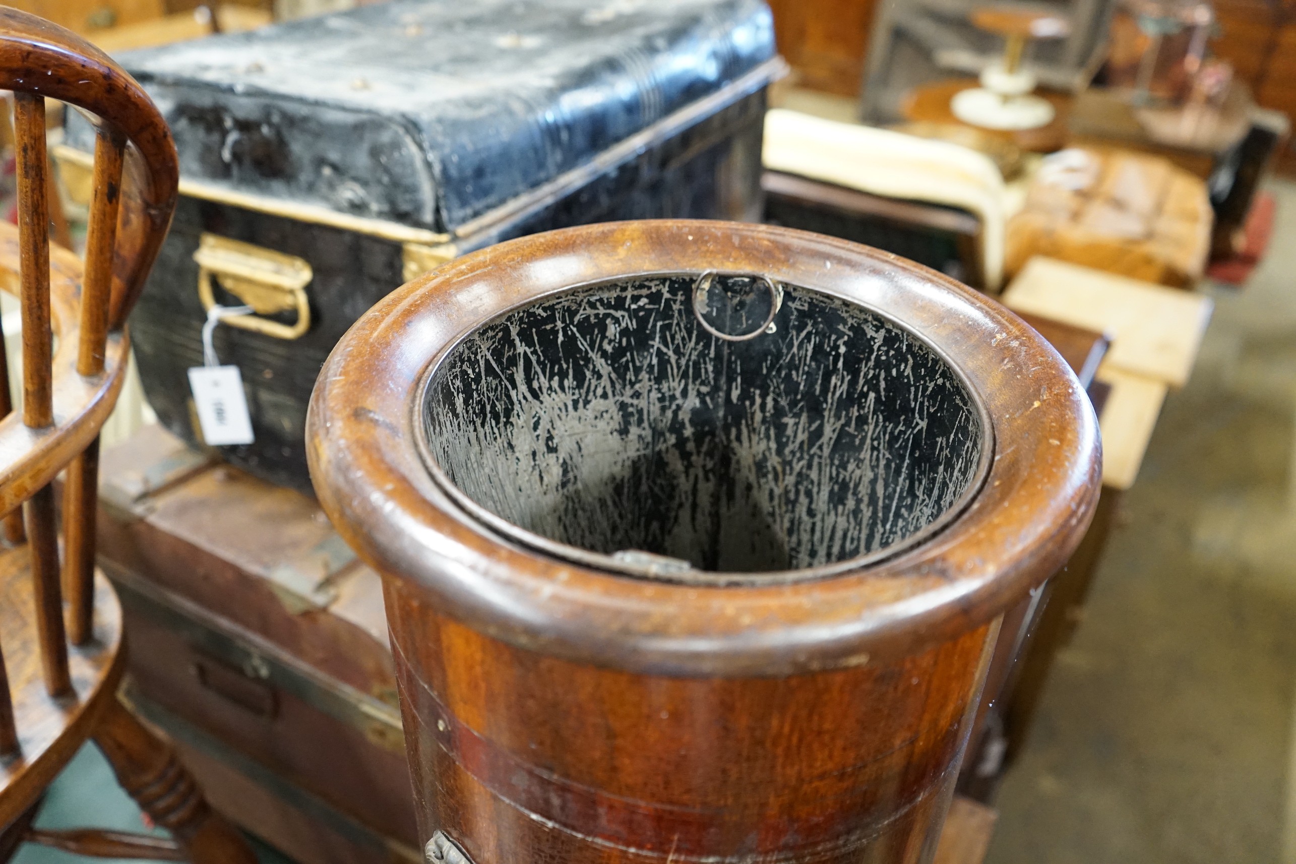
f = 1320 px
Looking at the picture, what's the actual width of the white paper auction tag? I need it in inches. 1.4
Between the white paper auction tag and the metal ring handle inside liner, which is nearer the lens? metal ring handle inside liner
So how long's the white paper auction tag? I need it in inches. 2.3
